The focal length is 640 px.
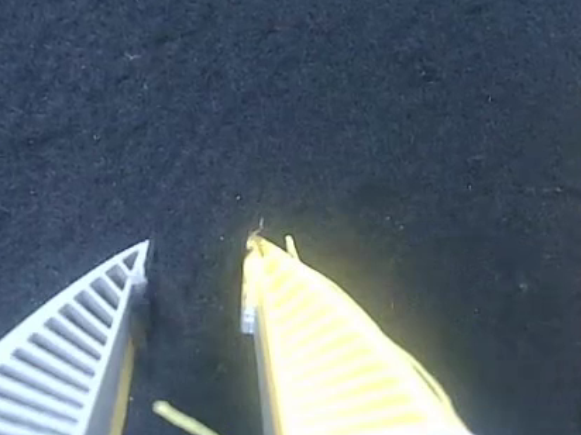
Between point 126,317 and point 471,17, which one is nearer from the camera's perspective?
point 126,317

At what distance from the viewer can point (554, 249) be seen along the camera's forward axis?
8.43 inches

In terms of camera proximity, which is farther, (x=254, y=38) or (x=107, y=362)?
(x=254, y=38)

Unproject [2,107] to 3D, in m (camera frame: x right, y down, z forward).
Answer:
(-0.084, -0.032, 0.179)

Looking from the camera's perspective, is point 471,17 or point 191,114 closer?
point 191,114

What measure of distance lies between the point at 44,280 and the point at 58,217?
1.8 centimetres

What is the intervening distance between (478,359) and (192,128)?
0.108 metres

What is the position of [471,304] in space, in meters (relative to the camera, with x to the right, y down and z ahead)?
(0.054, 0.026, 0.200)

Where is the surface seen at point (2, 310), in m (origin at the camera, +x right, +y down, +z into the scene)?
(-0.075, 0.024, 0.164)

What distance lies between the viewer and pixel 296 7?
218 mm

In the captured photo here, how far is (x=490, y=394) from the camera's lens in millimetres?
193

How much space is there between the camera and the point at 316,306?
0.372 feet

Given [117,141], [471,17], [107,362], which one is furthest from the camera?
[471,17]

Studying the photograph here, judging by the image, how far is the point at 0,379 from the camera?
92 millimetres

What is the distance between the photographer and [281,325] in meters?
0.111

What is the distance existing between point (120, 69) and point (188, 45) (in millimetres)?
24

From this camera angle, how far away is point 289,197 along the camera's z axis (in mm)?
195

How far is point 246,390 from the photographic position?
0.574 ft

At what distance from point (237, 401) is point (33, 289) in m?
0.062

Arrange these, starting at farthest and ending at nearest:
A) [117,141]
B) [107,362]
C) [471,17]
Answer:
[471,17] > [117,141] > [107,362]

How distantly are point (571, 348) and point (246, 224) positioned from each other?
0.104m

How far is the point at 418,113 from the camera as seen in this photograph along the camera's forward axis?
0.217 meters

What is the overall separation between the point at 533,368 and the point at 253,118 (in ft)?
0.364
